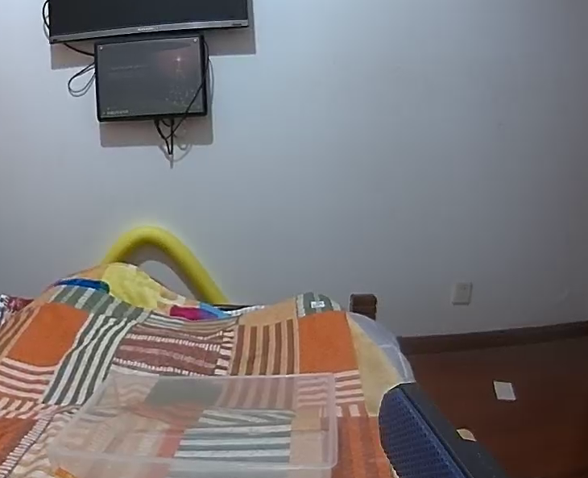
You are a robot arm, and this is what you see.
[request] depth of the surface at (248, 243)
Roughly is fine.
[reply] Somewhere near 179 cm.
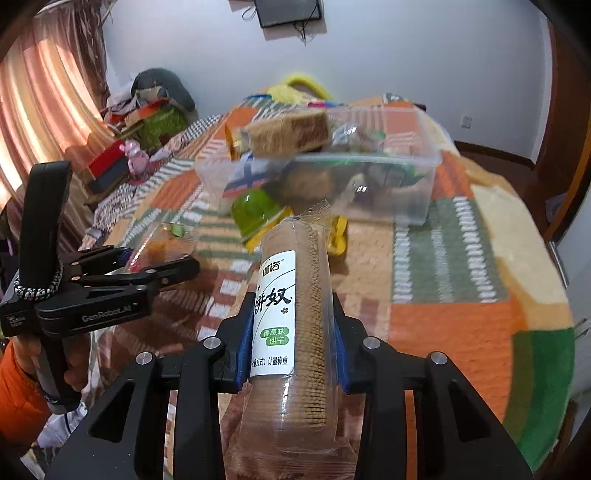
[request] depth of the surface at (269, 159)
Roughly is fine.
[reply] Somewhere near 19 cm.
